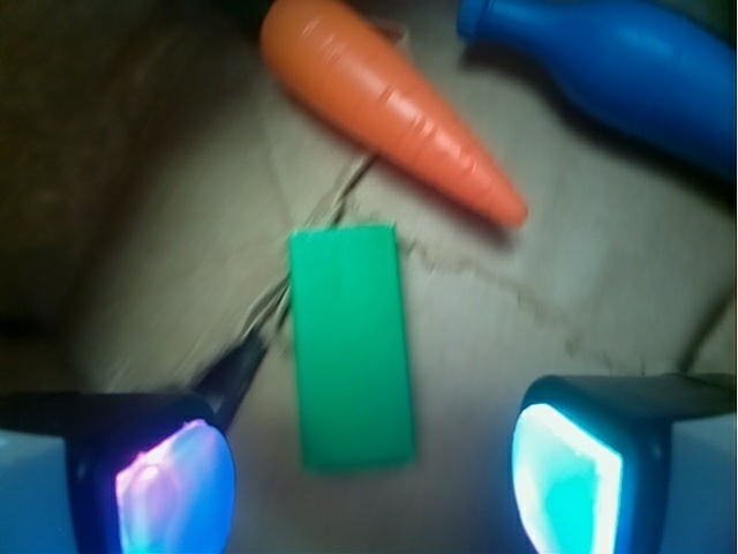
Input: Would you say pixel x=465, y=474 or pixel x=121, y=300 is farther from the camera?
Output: pixel x=121, y=300
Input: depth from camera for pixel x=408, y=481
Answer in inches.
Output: ~4.2 inches
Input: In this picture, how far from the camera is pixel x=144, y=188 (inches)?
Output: ~5.2 inches
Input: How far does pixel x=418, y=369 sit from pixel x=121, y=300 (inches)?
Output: ~4.0 inches
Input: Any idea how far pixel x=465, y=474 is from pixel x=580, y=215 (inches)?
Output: ~3.2 inches
